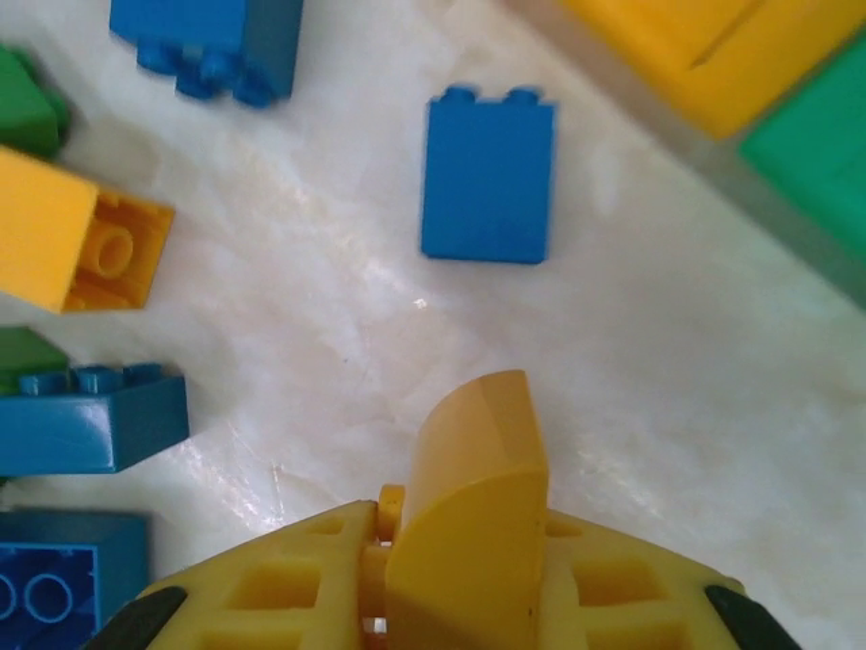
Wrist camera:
If the image were displayed upside down on a monitor, which of the tall blue brick located at (x=487, y=176) or the yellow-orange brick located at (x=467, y=501) would a viewer see further up the screen? the yellow-orange brick
If the camera faces along -z, as in OpenGL, which would have the smaller z coordinate, the tall blue brick located at (x=487, y=176) or the yellow-orange brick located at (x=467, y=501)? the tall blue brick
